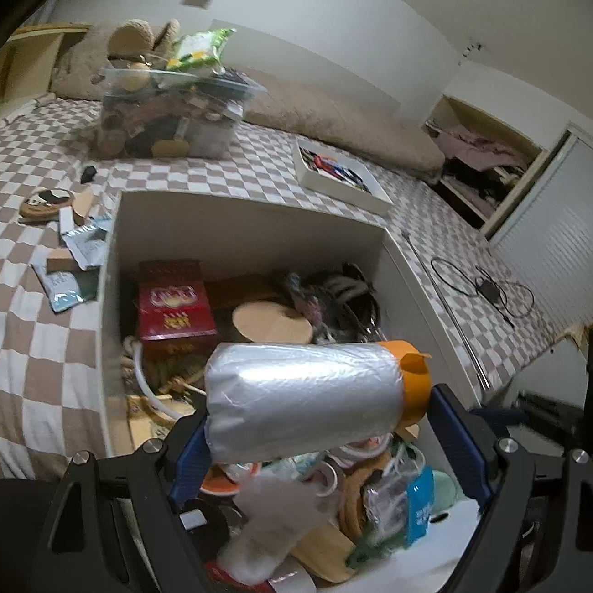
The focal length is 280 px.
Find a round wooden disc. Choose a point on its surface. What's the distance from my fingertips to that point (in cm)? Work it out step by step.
Where the fingertips would meet: at (327, 385), depth ≈ 13.1 cm
Round wooden disc: at (265, 322), depth ≈ 22.9 cm
Ahead = object depth - fingertip depth = 22.9 - 13.1 = 9.8 cm
Right of the fingertips ≈ -5.1 cm
Down from the fingertips ≈ -2.7 cm
Distance = sqrt(ahead^2 + right^2 + down^2) = sqrt(9.8^2 + (-5.1)^2 + (-2.7)^2) = 11.4 cm
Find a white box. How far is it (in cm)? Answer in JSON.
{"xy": [377, 202], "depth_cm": 71.7}
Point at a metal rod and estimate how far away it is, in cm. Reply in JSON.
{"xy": [486, 386], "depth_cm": 41.8}
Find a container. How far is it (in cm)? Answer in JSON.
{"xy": [156, 114], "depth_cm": 37.8}
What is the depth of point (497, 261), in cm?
109.6
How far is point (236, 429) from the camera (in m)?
0.079
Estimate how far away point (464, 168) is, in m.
1.381
